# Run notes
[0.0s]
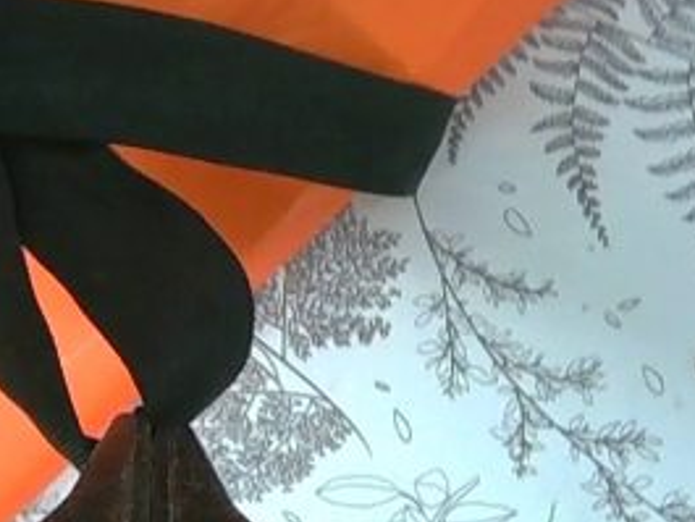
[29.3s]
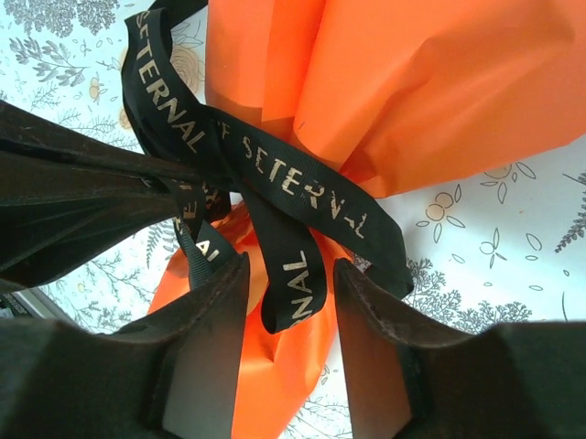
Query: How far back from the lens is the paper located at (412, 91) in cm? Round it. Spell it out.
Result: twelve centimetres
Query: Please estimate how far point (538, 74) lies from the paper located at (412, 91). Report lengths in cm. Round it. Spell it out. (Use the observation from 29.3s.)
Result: four centimetres
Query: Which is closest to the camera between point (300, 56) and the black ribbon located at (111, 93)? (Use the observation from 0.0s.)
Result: the black ribbon located at (111, 93)
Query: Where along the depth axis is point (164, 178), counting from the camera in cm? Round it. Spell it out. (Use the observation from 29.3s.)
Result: fifteen centimetres
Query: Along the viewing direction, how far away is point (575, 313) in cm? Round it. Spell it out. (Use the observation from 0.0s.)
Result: twenty-seven centimetres
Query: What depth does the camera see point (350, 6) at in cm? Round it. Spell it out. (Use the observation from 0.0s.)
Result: twenty-three centimetres
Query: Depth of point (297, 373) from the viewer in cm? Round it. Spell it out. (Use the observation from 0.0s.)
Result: twenty-seven centimetres
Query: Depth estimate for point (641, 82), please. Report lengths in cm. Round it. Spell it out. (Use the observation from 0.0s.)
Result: twenty-eight centimetres
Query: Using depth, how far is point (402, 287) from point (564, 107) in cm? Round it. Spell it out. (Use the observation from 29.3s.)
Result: eleven centimetres
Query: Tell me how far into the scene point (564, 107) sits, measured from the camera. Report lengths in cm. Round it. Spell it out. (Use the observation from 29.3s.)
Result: eleven centimetres
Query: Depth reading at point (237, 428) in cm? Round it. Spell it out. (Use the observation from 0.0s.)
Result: twenty-seven centimetres
